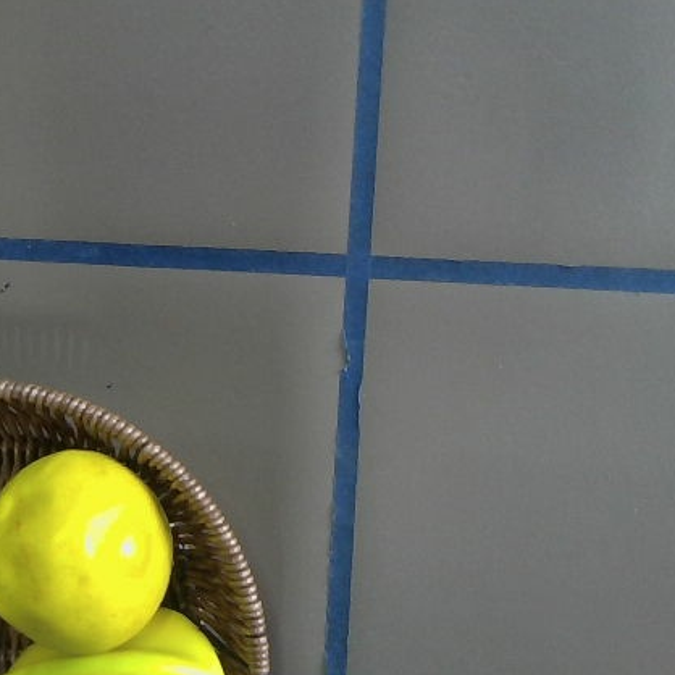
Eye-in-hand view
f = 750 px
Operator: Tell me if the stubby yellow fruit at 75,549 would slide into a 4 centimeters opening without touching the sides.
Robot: No.
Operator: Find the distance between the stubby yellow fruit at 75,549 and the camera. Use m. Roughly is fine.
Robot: That's 0.26 meters.
